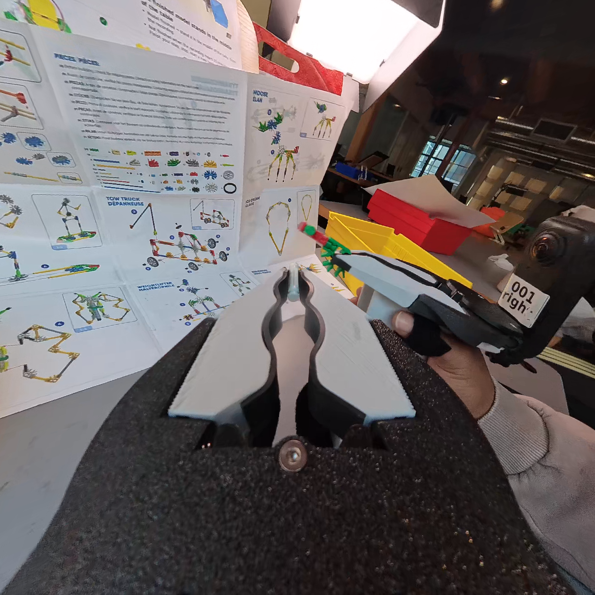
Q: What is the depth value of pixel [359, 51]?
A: 51.9 cm.
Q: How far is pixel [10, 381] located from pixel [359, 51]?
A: 75.2 cm.
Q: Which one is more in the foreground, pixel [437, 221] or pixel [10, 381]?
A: Pixel [10, 381].
